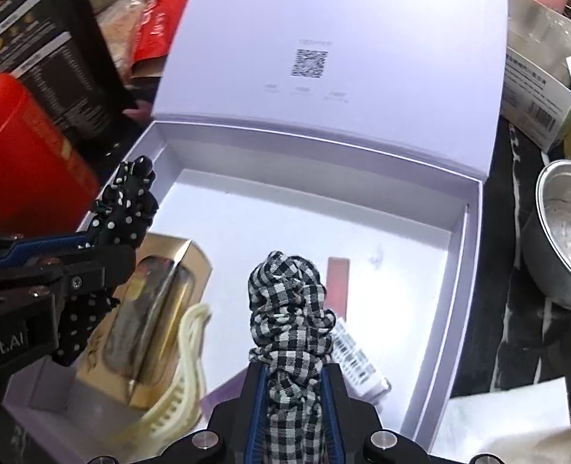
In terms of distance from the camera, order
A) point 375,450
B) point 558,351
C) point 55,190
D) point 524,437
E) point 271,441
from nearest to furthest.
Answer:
1. point 375,450
2. point 271,441
3. point 524,437
4. point 558,351
5. point 55,190

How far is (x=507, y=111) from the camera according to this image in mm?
252

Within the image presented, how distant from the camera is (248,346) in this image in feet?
0.625

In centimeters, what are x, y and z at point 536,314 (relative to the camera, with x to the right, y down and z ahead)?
(16.0, 4.6, 17.1)

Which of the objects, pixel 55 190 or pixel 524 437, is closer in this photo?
pixel 524 437

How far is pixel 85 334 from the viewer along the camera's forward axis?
13.2 cm

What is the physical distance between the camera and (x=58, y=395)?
0.590 ft

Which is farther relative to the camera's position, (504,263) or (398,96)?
(504,263)

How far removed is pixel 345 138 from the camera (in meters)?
0.184

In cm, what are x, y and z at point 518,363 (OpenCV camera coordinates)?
(13.9, 7.3, 15.9)

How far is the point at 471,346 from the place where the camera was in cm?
17.1

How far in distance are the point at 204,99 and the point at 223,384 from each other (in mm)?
175

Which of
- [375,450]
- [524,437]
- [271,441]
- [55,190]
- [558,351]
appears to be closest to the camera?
[375,450]

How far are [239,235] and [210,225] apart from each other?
0.98 inches

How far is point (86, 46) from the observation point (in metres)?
0.227

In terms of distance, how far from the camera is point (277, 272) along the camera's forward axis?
128 millimetres

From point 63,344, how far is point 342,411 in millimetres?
125

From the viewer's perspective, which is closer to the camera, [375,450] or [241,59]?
[375,450]

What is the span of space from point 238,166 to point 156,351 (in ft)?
0.452

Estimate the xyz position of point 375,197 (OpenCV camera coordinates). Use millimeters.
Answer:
(57, -22, 212)

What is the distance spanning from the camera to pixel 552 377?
0.149 metres

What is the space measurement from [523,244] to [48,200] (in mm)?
336

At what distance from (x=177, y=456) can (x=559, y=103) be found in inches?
12.44
